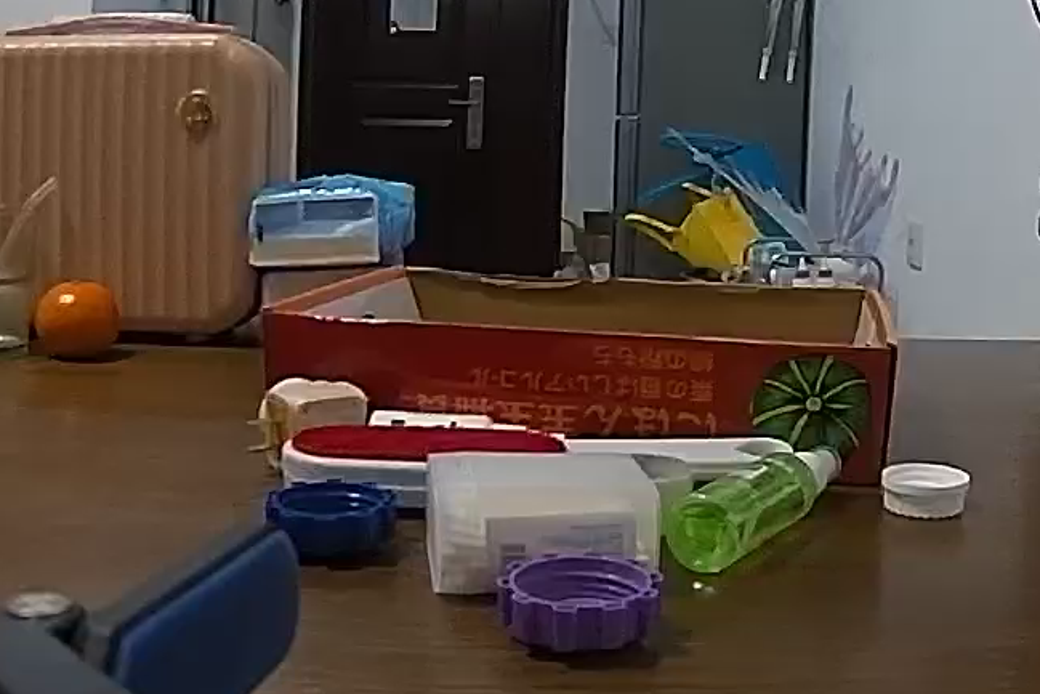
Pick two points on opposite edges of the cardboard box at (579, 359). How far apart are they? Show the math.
True size ~ 32.2 cm
Edge pixels: (264, 329), (891, 389)
Size in pixels = sqrt((891 - 264)**2 + (389 - 329)**2) = 630 px
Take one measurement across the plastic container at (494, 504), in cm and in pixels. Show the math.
True size ~ 8.4 cm
Edge pixels: (427, 522), (659, 522)
Size in pixels = 659 - 427 = 232 px
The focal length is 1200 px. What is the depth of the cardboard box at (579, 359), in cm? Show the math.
Depth = focal length * true size / size in pixels = 1200 * 32.2 / 630 = 61.3 cm
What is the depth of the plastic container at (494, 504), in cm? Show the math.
Depth = focal length * true size / size in pixels = 1200 * 8.4 / 232 = 43.4 cm
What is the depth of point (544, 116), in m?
5.173
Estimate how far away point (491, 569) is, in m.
0.412
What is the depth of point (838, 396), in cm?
57.7
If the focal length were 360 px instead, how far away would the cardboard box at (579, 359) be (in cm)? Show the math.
Depth = focal length * true size / size in pixels = 360 * 32.2 / 630 = 18.4 cm
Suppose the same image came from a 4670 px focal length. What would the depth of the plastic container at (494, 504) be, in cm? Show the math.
Depth = focal length * true size / size in pixels = 4670 * 8.4 / 232 = 169.1 cm
